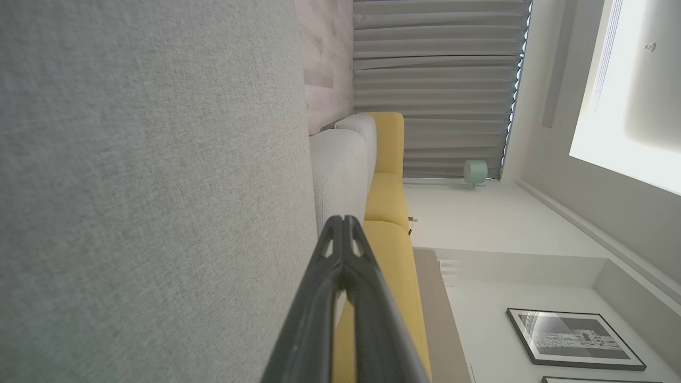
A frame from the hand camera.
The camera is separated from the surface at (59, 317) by 10.5 centimetres.
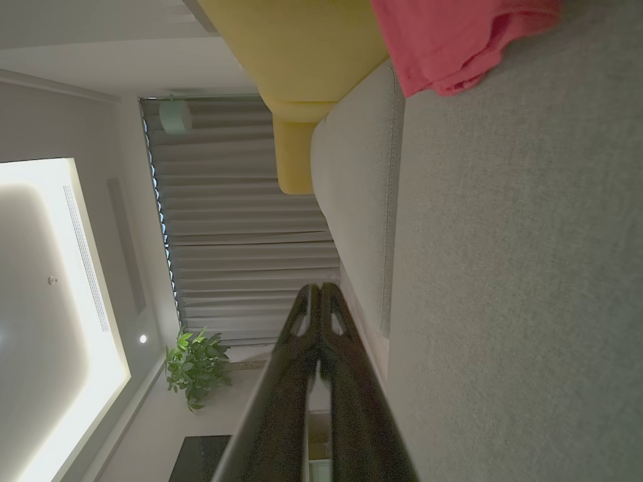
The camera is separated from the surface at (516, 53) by 16.9 centimetres.
